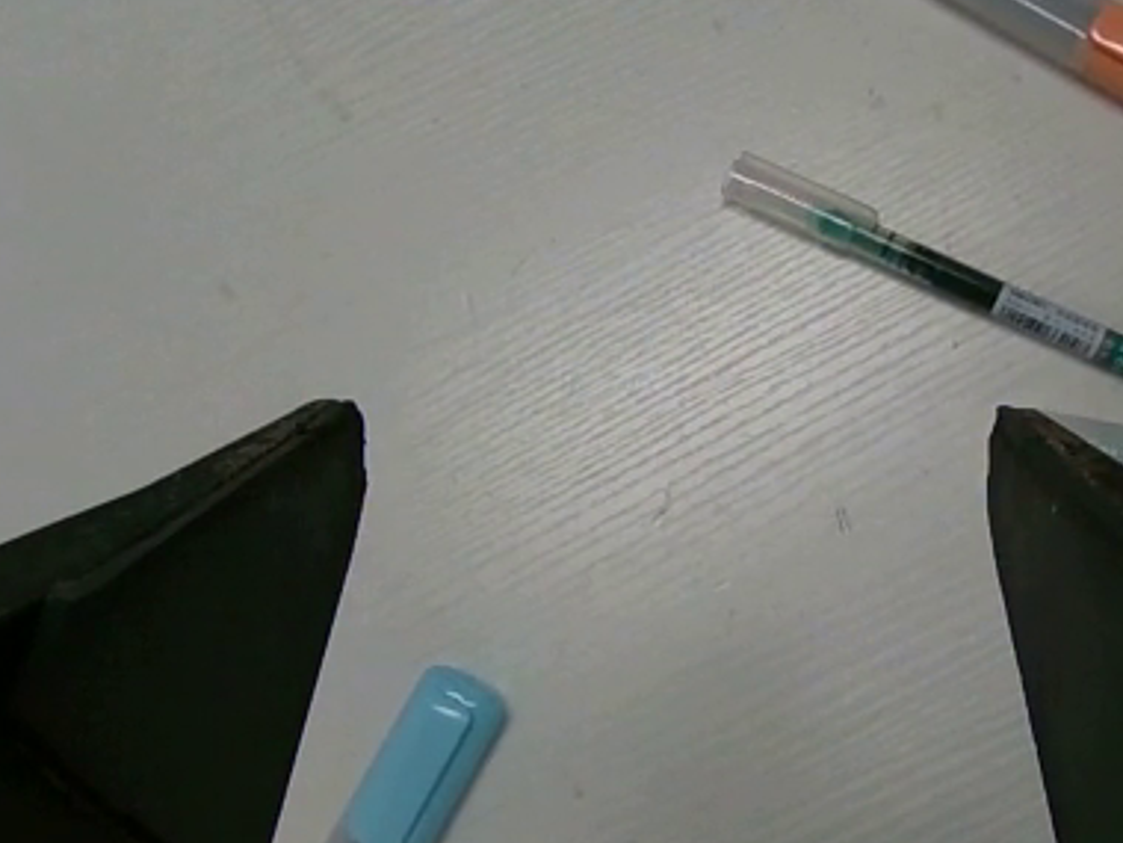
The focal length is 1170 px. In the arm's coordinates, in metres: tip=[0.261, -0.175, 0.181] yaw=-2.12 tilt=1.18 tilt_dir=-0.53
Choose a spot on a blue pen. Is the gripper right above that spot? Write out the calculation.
Blue pen: at (432, 749)
Spot straight below the gripper: (722, 550)
Error right in the picture ≈ -0.072 m
Error up in the picture ≈ -0.051 m
Picture right, in the arm's axes = (cos(yaw), sin(yaw)) = (cos(-2.12), sin(-2.12)) = (-0.522, -0.853)
Picture up, in the arm's axes = (-sin(yaw), cos(yaw)) = (0.853, -0.522)
Move = error right × picture right + error up × picture up = -0.072 × (-0.522, -0.853) + (-0.051) × (0.853, -0.522) = (-0.006, 0.088) m
Goal = tip + move = (0.261, -0.175) + (-0.006, 0.088) = (0.255, -0.087) m
Length of the move = √((-0.006)² + 0.088²) = 0.088 m
Lined up (within 0.02 m)? 0.088 ≥ 0.02, so no
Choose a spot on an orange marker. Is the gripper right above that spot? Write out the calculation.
Orange marker: at (1065, 22)
Spot straight below the gripper: (722, 550)
Error right in the picture ≈ 0.098 m
Error up in the picture ≈ 0.146 m
Picture right, in the arm's axes = (cos(yaw), sin(yaw)) = (cos(-2.12), sin(-2.12)) = (-0.522, -0.853)
Picture up, in the arm's axes = (-sin(yaw), cos(yaw)) = (0.853, -0.522)
Move = error right × picture right + error up × picture up = 0.098 × (-0.522, -0.853) + 0.146 × (0.853, -0.522) = (0.073, -0.160) m
Goal = tip + move = (0.261, -0.175) + (0.073, -0.160) = (0.334, -0.335) m
Length of the move = √(0.073² + (-0.160)²) = 0.176 m
Lined up (within 0.02 m)? 0.176 ≥ 0.02, so no
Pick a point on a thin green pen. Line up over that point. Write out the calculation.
Thin green pen: at (763, 187)
Spot straight below the gripper: (722, 550)
Error right in the picture ≈ 0.012 m
Error up in the picture ≈ 0.102 m
Picture right, in the arm's axes = (cos(yaw), sin(yaw)) = (cos(-2.12), sin(-2.12)) = (-0.522, -0.853)
Picture up, in the arm's axes = (-sin(yaw), cos(yaw)) = (0.853, -0.522)
Move = error right × picture right + error up × picture up = 0.012 × (-0.522, -0.853) + 0.102 × (0.853, -0.522) = (0.081, -0.063) m
Goal = tip + move = (0.261, -0.175) + (0.081, -0.063) = (0.342, -0.238) m
Length of the move = √(0.081² + (-0.063)²) = 0.103 m
Lined up already (within 0.02 m)? 0.103 ≥ 0.02, so no
